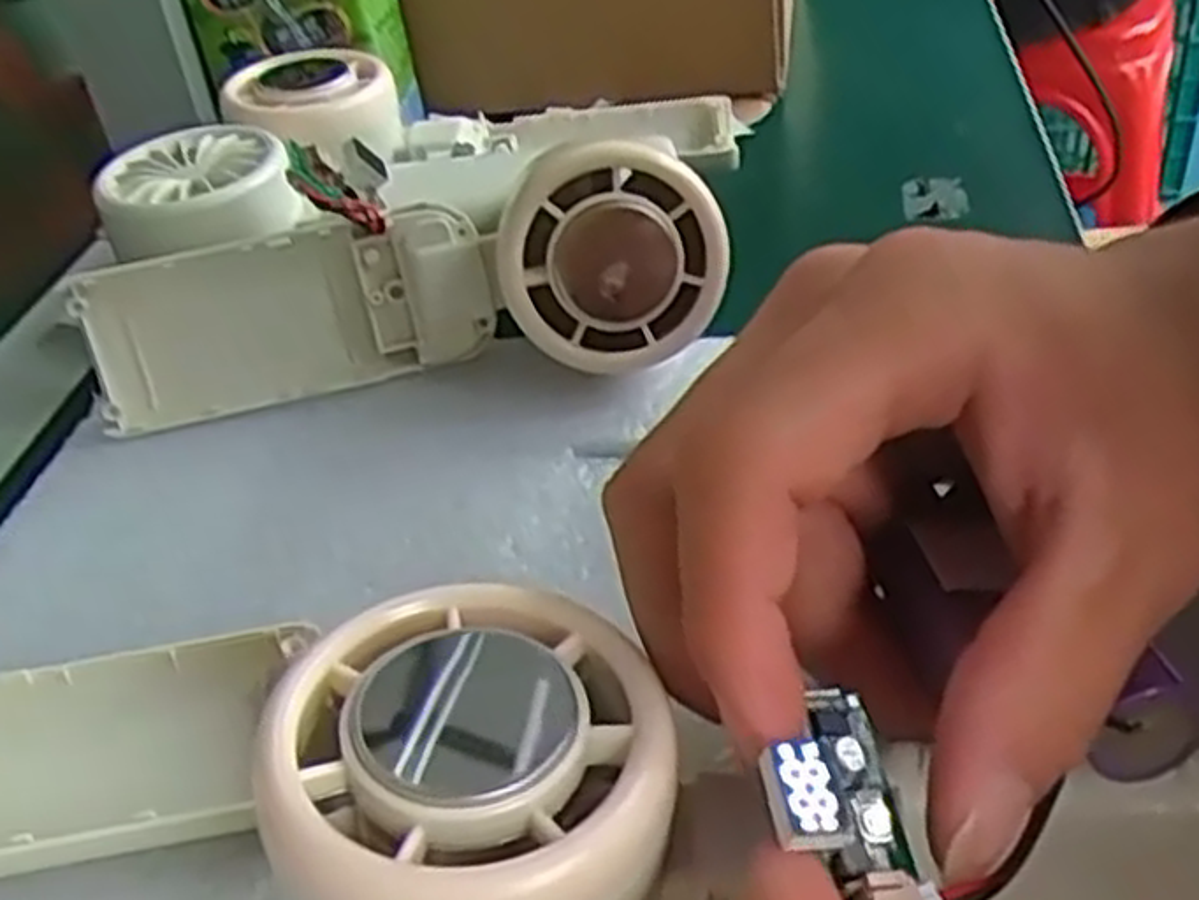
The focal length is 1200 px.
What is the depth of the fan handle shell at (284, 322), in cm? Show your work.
Opposite edges: (93, 357), (494, 267)
Actual size ≈ 10.7 cm
Apparent size = sqrt((494 - 93)^2 + (357 - 267)^2) = 411 px
Distance from the camera = focal length * actual size / apparent size = 1200 * 10.7 / 411 = 31.2 cm
